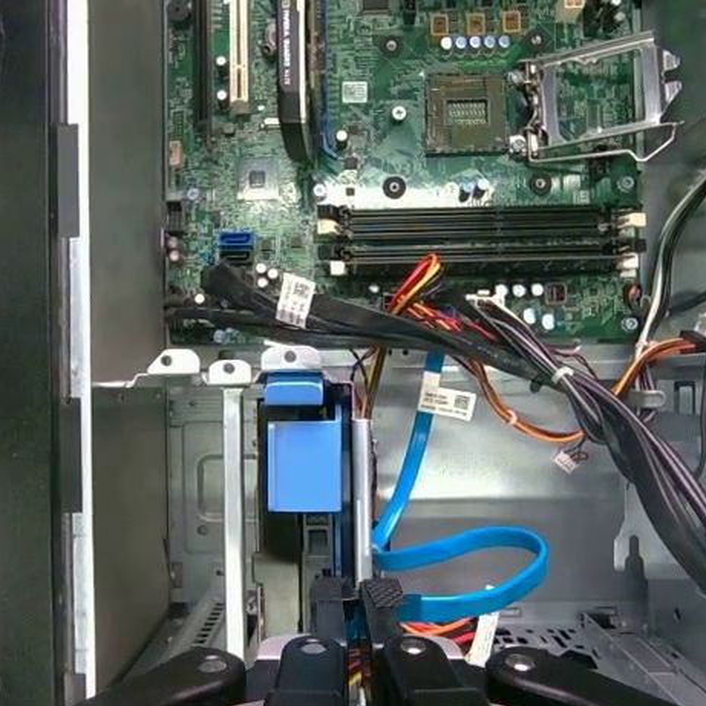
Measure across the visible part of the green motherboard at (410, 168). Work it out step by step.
Actual span ≈ 24.2 cm
Edge pixels: (168, 167), (636, 170)
Span in the image = √((636 − 168)² + (170 − 167)²) = 468 px
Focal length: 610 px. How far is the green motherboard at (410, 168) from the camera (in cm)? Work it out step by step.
Distance = focal length × actual span / span in the image = 610 × 24.2 / 468 = 31.5 cm
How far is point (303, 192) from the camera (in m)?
0.317
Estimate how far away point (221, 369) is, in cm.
17.5
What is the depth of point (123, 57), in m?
0.247
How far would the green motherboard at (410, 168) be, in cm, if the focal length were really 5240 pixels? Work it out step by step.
Distance = focal length × actual span / span in the image = 5240 × 24.2 / 468 = 271.0 cm
